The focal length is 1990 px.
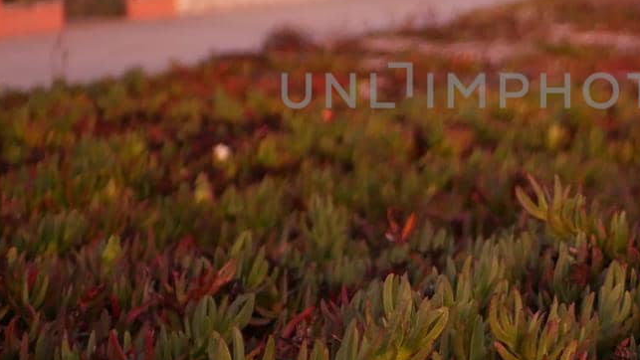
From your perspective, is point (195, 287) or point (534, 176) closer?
point (195, 287)

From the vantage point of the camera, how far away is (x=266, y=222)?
6.12 m

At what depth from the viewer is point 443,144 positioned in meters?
8.45

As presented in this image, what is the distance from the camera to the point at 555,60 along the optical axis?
51.0 feet

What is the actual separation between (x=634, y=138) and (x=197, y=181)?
2.63 metres

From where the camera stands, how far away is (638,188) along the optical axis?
692cm

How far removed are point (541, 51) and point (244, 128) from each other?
8.45m

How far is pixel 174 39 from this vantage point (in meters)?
20.8

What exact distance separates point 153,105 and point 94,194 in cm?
330

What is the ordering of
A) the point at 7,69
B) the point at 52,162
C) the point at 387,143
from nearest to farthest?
1. the point at 52,162
2. the point at 387,143
3. the point at 7,69

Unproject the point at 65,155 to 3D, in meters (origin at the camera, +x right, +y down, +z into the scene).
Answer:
(-0.96, -0.09, 7.64)

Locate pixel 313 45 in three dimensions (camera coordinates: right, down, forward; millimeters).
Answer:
(-62, -1172, 17342)

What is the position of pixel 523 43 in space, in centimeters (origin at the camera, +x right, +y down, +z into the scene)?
(188, -127, 1838)

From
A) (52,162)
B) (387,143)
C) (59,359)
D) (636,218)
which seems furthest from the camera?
(387,143)

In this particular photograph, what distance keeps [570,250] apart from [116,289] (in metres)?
1.04

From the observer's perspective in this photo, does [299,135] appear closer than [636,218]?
No

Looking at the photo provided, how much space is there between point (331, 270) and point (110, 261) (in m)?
0.53

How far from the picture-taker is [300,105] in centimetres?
1030

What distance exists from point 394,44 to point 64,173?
11.6 metres

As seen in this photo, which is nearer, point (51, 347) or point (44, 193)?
point (51, 347)

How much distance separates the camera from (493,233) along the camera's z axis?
5.91 m

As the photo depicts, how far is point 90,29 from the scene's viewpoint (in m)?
22.0

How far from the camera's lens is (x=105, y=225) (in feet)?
19.6
